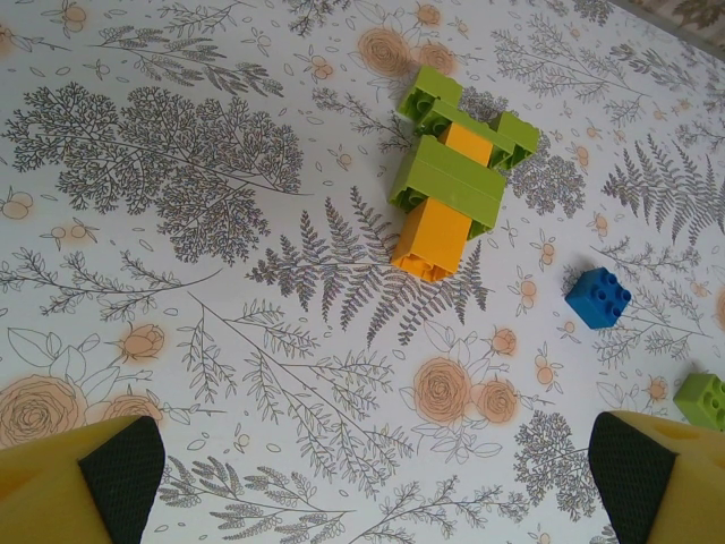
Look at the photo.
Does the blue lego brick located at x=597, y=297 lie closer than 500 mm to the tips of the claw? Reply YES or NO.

YES

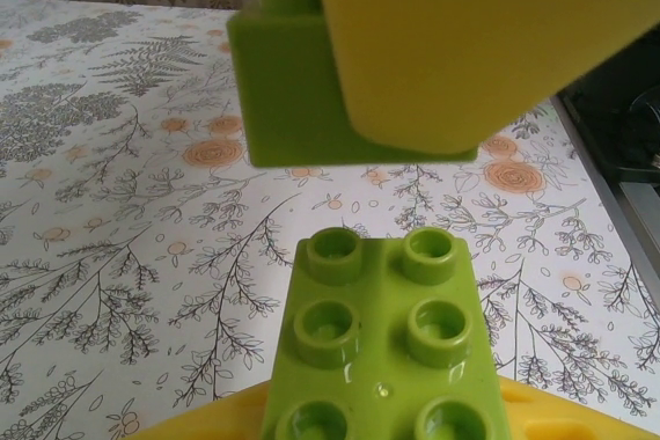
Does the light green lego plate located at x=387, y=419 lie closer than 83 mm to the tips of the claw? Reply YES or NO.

YES

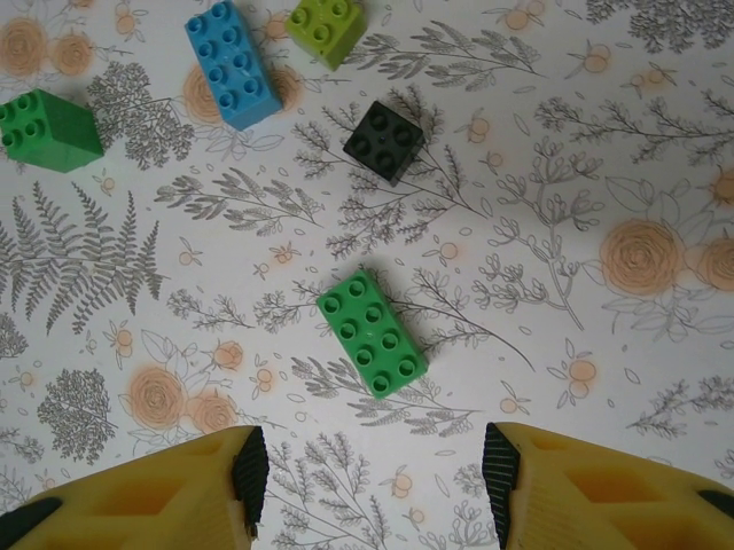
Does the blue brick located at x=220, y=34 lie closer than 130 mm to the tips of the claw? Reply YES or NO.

NO

